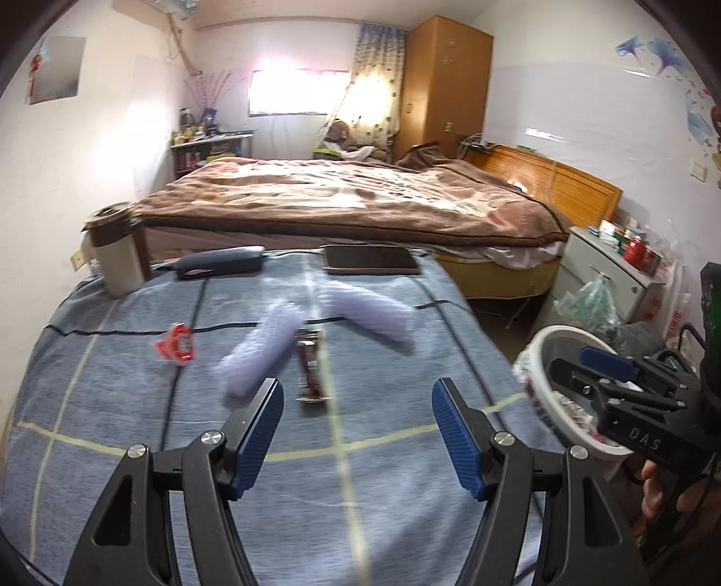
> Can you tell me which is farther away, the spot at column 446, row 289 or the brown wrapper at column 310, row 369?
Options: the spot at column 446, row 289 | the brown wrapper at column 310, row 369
the spot at column 446, row 289
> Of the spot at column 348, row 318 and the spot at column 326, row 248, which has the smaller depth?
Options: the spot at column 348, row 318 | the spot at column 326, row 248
the spot at column 348, row 318
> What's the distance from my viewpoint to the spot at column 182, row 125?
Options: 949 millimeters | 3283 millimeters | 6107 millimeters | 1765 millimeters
1765 millimeters
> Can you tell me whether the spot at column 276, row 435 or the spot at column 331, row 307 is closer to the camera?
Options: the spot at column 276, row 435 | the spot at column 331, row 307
the spot at column 276, row 435
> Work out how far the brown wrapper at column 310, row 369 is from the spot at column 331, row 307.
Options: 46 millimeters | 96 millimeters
96 millimeters
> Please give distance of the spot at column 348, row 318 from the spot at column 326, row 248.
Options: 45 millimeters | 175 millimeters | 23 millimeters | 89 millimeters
175 millimeters
